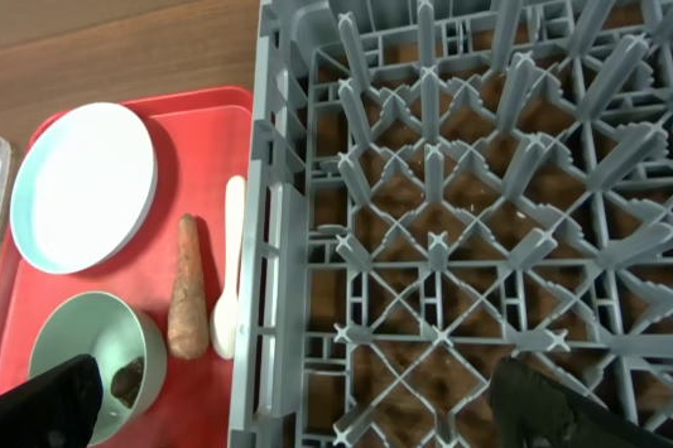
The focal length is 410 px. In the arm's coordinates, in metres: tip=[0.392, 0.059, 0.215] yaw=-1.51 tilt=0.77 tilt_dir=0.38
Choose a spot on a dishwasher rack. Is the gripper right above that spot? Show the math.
Dishwasher rack: pixel (465, 189)
Going straight down, the gripper lands at: (382, 359)
Error right in the picture ≈ 0.066 m
Error up in the picture ≈ 0.121 m
Picture right, in the arm's axes = (cos(yaw), sin(yaw)) = (cos(-1.51), sin(-1.51)) = (0.061, -0.998)
Picture up, in the arm's axes = (-sin(yaw), cos(yaw)) = (0.998, 0.061)
Move = error right × picture right + error up × picture up = 0.066 × (0.061, -0.998) + 0.121 × (0.998, 0.061) = (0.125, -0.058) m
Target = tip + move = (0.392, 0.059) + (0.125, -0.058) = (0.517, 0.001) m
Length of the move = √(0.125² + (-0.058)²) = 0.138 m
Lined up (within 0.02 m)? 0.138 ≥ 0.02, so no
